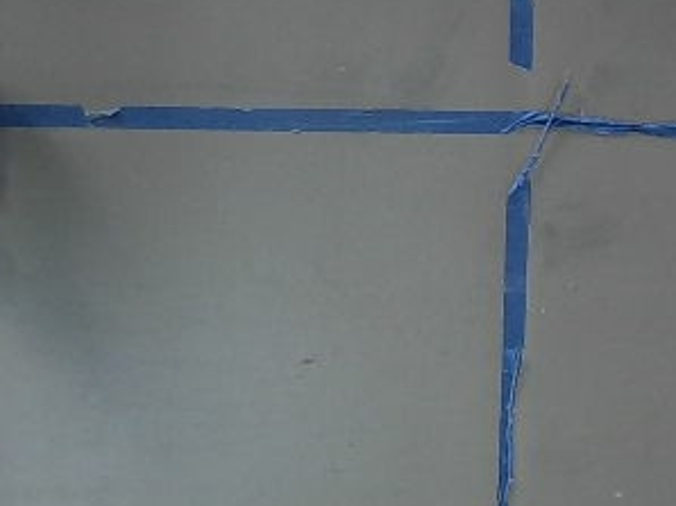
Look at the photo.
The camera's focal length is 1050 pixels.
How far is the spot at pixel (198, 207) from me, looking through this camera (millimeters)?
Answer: 472 millimeters
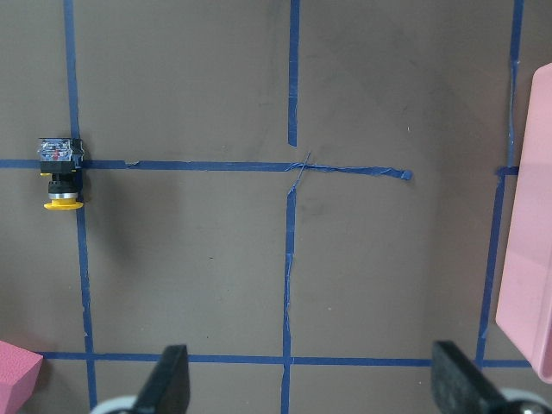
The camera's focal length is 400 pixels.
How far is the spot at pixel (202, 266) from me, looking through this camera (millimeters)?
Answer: 471 millimeters
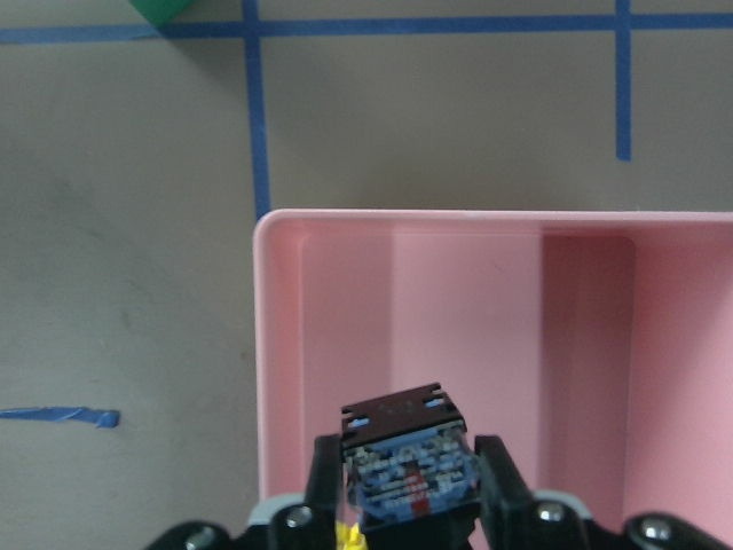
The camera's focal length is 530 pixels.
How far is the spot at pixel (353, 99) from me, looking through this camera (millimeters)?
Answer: 334 millimeters
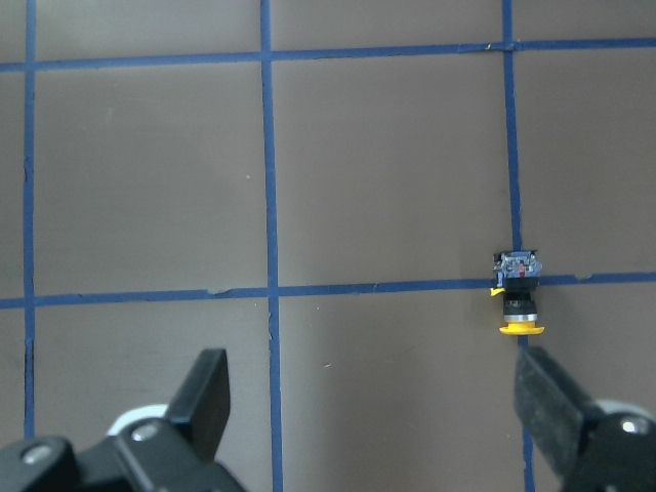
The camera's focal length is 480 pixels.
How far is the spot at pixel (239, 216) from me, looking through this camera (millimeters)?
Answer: 468 millimeters
